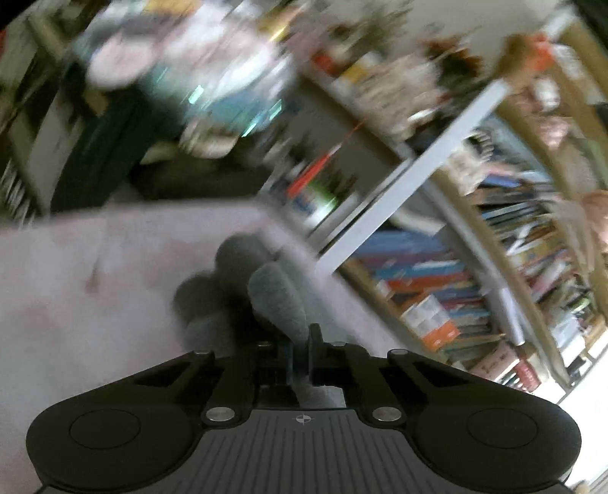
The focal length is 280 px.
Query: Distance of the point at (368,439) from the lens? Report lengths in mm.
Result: 51 mm
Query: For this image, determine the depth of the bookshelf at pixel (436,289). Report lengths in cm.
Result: 64.7 cm
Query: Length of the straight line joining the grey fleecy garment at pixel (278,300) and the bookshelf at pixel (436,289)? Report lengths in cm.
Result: 62.4 cm
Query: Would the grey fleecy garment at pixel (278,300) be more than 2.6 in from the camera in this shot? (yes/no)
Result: Yes
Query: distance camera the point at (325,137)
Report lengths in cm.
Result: 79.7 cm
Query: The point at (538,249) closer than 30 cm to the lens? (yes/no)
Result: No
